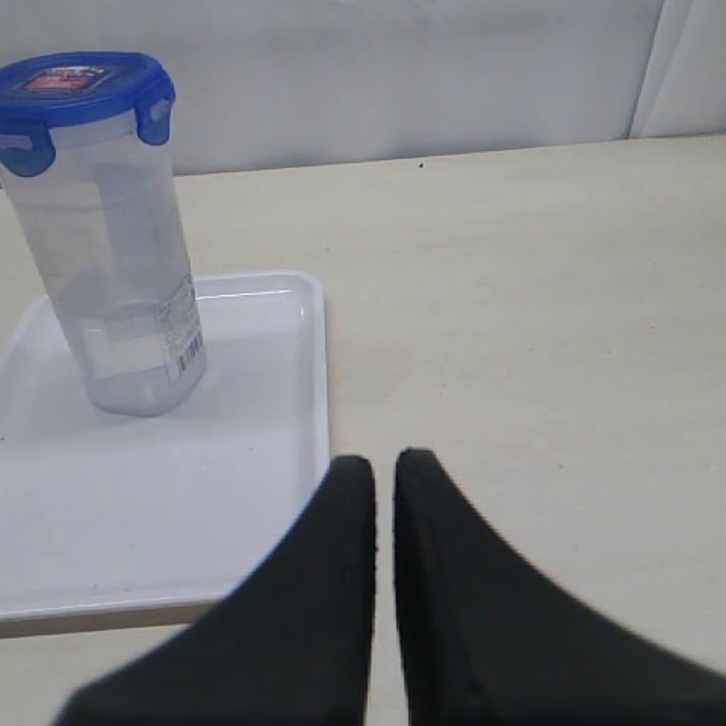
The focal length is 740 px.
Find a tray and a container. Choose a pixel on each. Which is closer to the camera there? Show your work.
Tray: pixel (61, 507), depth ≈ 36.7 cm
Container: pixel (74, 124), depth ≈ 30.5 cm
Comparison: 30.5 < 36.7
Closer to the camera: container
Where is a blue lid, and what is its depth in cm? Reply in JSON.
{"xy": [31, 97], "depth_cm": 31.0}
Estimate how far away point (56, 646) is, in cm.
30.7
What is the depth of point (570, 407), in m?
0.408
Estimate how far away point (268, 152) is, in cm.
70.3
